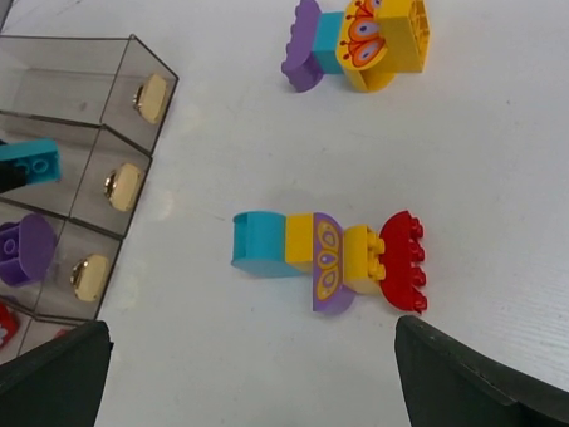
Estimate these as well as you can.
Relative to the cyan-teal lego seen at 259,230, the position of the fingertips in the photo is lower.
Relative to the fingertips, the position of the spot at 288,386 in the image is lower.
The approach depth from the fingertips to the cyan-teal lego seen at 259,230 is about 13.9 centimetres.
